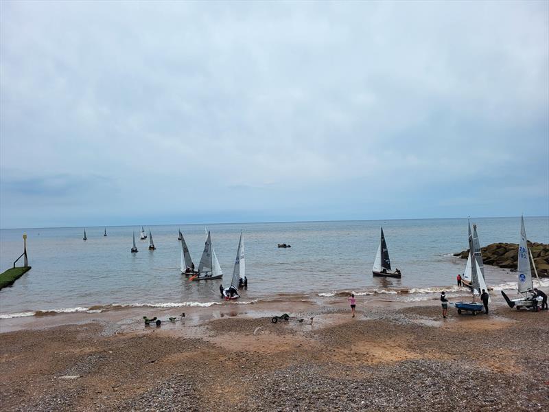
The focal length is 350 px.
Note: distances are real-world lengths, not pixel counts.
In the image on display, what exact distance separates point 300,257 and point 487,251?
29154 millimetres

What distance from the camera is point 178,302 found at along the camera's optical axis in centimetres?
2798

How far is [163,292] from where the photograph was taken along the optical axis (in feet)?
108

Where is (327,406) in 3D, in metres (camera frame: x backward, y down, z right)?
(-9.70, 5.60, 1.49)

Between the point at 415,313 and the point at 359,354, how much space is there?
9.40 m

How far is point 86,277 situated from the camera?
42.5 m

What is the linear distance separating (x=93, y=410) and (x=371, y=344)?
1110cm

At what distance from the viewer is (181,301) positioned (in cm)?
2858

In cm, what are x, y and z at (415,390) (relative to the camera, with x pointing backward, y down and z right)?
(-1049, 556, 426)

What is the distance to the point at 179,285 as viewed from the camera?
3581cm

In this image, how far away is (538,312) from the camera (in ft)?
69.0

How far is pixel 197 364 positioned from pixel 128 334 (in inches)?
296

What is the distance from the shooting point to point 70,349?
16734 mm

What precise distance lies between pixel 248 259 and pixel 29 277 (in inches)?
1224

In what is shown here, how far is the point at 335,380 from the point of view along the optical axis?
11352mm

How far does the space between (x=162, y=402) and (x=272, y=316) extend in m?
12.6

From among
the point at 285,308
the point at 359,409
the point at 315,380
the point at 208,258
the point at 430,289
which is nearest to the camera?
the point at 359,409

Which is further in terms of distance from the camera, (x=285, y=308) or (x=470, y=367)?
(x=285, y=308)

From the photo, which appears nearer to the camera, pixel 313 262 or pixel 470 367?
pixel 470 367

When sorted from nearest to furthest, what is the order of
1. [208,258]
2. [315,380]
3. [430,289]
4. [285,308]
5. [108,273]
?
[315,380] → [285,308] → [430,289] → [208,258] → [108,273]

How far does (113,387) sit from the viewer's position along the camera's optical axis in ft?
38.8

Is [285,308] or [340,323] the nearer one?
[340,323]

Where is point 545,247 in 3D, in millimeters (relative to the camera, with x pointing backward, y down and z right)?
(-46156, 5515, 36050)
